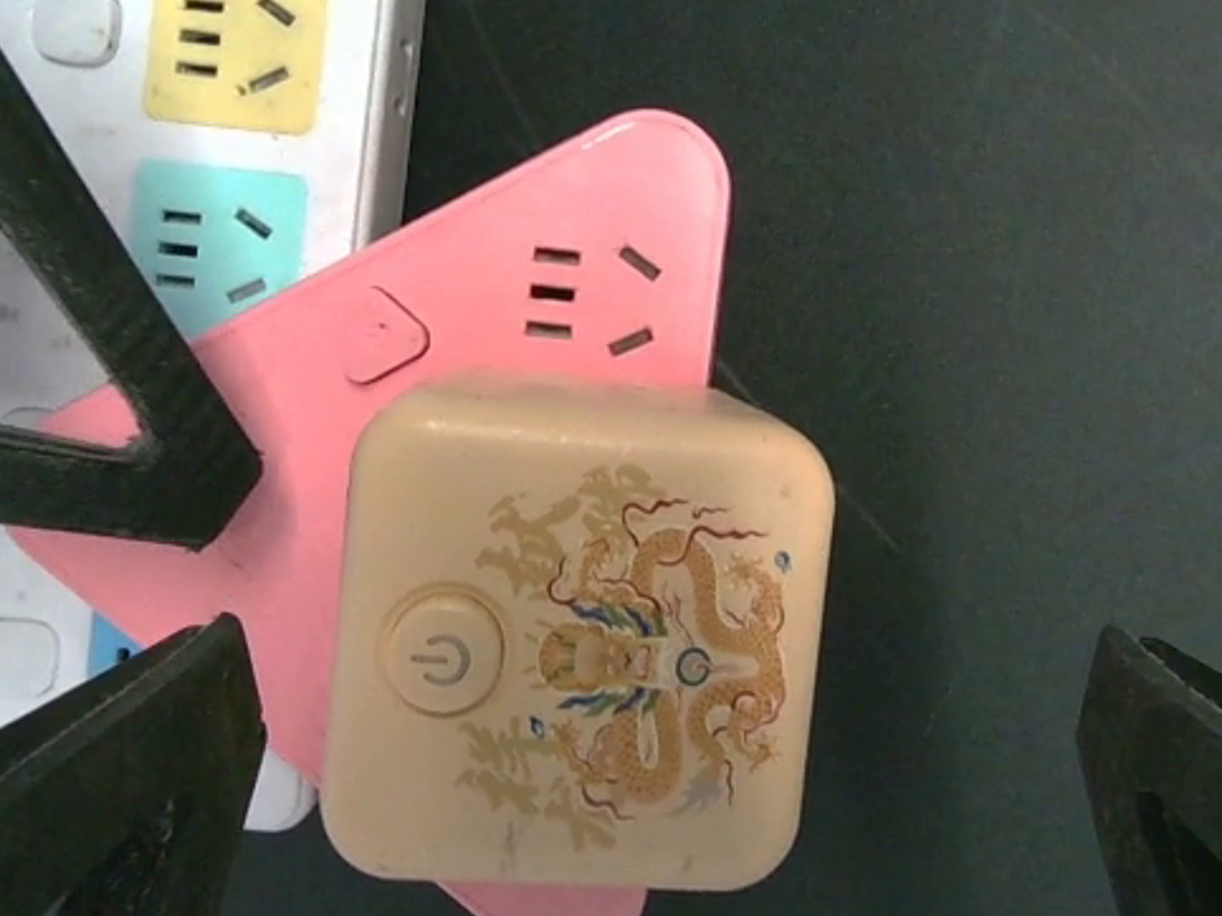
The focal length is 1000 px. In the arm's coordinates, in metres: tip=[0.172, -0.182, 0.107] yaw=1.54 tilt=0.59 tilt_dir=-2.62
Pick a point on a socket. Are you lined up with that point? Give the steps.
Socket: pixel (239, 21)
Spot straight below the gripper: (723, 647)
Offset right in the picture ≈ -0.113 m
Offset up in the picture ≈ 0.102 m
Picture right, in the arm's axes = (cos(yaw), sin(yaw)) = (cos(1.54), sin(1.54)) = (0.031, 1.000)
Picture up, in the arm's axes = (-sin(yaw), cos(yaw)) = (-1.000, 0.031)
Move = offset right · picture right + offset up · picture up = -0.113 · (0.031, 1.000) + 0.102 · (-1.000, 0.031) = (-0.106, -0.110) m
Target = tip + move = (0.172, -0.182) + (-0.106, -0.110) = (0.066, -0.292) m
Distance to move = √((-0.106)² + (-0.110)²) = 0.153 m
Lined up (within 0.02 m)? 0.153 ≥ 0.02, so no
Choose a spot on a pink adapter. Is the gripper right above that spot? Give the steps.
Pink adapter: pixel (575, 269)
Spot straight below the gripper: (723, 647)
Offset right in the picture ≈ -0.040 m
Offset up in the picture ≈ 0.050 m
Picture right, in the arm's axes = (cos(yaw), sin(yaw)) = (cos(1.54), sin(1.54)) = (0.031, 1.000)
Picture up, in the arm's axes = (-sin(yaw), cos(yaw)) = (-1.000, 0.031)
Move = offset right · picture right + offset up · picture up = -0.040 · (0.031, 1.000) + 0.050 · (-1.000, 0.031) = (-0.051, -0.038) m
Target = tip + move = (0.172, -0.182) + (-0.051, -0.038) = (0.121, -0.220) m
Distance to move = √((-0.051)² + (-0.038)²) = 0.064 m
Lined up (within 0.02 m)? 0.064 ≥ 0.02, so no
